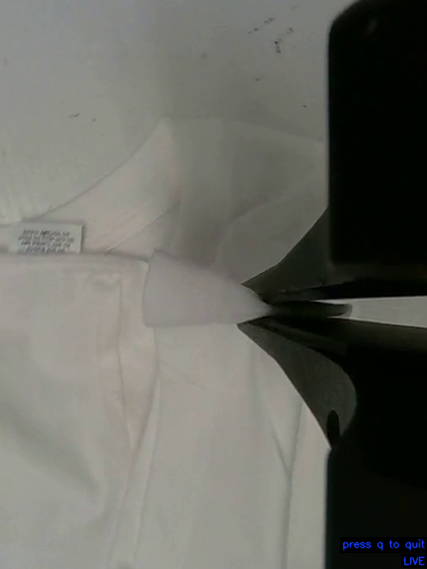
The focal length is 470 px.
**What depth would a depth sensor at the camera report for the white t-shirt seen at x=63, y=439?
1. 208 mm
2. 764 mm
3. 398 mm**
1.

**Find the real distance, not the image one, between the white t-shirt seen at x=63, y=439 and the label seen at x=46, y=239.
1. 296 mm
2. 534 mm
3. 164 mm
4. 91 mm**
4.

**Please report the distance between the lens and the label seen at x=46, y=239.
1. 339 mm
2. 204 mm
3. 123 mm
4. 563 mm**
2.

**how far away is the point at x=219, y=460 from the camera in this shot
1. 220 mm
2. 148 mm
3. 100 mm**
1.

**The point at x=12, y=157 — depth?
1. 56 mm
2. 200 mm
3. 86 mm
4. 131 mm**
2.

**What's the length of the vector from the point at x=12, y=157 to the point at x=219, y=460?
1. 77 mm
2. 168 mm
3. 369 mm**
2.

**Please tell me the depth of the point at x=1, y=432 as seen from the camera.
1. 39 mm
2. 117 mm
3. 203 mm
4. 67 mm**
3.

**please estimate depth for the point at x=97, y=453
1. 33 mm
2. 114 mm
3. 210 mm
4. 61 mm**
3.

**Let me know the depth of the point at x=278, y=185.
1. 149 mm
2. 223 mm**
2.

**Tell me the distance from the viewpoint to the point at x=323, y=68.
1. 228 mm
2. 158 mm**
1.

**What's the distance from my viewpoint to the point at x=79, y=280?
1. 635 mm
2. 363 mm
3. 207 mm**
3.

